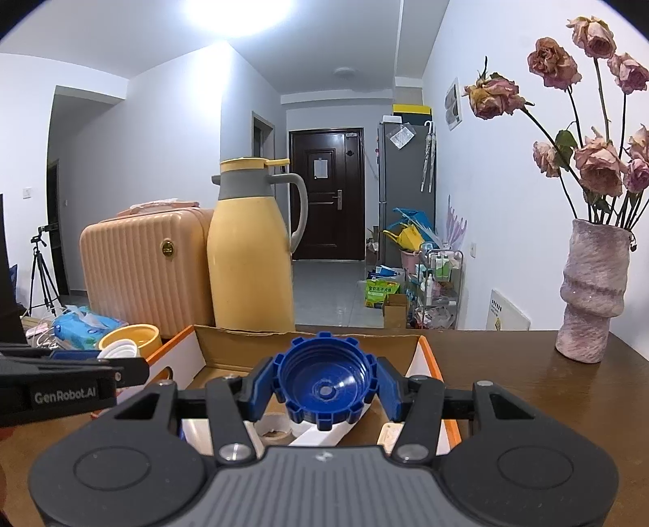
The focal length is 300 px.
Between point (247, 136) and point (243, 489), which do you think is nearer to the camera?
point (243, 489)

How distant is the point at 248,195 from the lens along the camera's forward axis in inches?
17.05

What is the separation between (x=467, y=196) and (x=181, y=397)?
2.022m

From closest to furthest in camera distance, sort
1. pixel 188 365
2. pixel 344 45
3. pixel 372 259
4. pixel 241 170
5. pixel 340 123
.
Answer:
pixel 188 365
pixel 241 170
pixel 344 45
pixel 372 259
pixel 340 123

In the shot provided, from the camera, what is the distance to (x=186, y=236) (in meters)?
0.439

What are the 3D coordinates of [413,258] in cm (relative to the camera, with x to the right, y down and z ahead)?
(74.1, -29.5, 246.6)

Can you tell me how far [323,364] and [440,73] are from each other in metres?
2.829

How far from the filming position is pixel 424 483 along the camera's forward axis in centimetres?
4.6

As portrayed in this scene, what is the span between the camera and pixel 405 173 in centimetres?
270.0

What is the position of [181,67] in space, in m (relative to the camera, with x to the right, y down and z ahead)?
(-1.489, -2.337, 2.197)

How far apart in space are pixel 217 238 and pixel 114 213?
334.9 centimetres

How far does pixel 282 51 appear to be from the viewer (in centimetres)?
251.0

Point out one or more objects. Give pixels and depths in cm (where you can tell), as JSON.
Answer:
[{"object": "box", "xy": [227, 343], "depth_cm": 41.5}, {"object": "blue ridged screw cap", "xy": [324, 379], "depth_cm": 13.9}, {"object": "white cap", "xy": [120, 349], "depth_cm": 17.8}, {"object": "brown table", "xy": [527, 397]}]

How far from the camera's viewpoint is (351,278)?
3.927 meters

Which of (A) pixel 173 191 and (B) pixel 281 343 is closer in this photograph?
(B) pixel 281 343

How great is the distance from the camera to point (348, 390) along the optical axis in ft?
0.438

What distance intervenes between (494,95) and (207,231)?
0.473m

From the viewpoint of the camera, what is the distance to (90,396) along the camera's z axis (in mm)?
95
